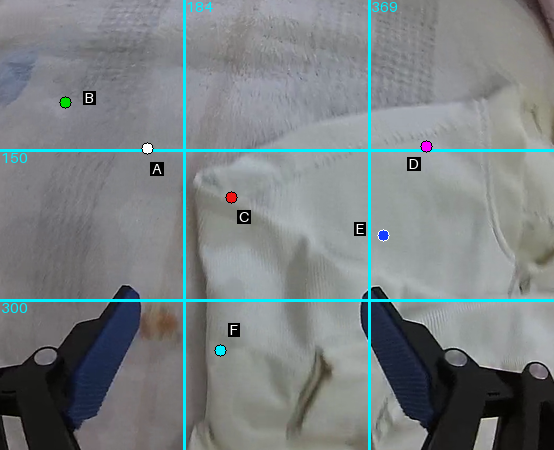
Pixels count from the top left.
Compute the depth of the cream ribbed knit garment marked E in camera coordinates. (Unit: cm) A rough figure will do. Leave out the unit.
21
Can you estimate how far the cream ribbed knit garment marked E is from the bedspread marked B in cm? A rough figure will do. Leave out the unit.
26
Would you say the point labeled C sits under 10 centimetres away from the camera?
no
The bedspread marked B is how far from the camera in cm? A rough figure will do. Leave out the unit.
20
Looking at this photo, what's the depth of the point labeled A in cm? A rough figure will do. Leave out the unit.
21
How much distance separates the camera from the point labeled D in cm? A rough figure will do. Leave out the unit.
21
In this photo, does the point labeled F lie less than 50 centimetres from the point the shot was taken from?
yes
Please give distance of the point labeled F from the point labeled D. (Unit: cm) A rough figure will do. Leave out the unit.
20
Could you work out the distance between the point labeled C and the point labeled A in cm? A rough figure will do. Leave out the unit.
7
